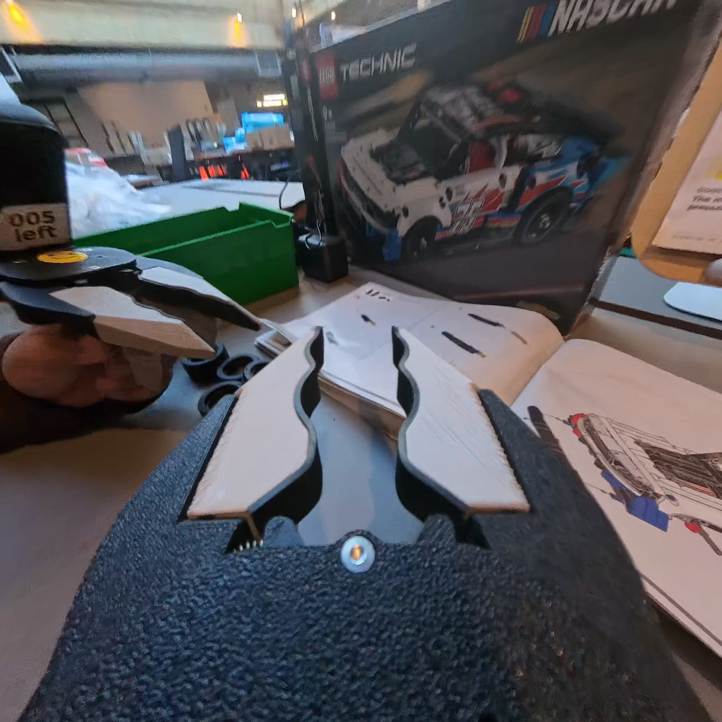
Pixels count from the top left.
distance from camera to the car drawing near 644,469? 18.2 centimetres.
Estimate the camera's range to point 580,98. 21.8 centimetres.
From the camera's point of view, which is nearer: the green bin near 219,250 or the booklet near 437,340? The booklet.
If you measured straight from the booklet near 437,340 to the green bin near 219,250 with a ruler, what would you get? 29.3 centimetres.
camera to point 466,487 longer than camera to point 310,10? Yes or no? No.
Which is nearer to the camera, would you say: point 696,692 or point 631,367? Point 696,692.
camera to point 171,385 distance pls 31.2 centimetres.
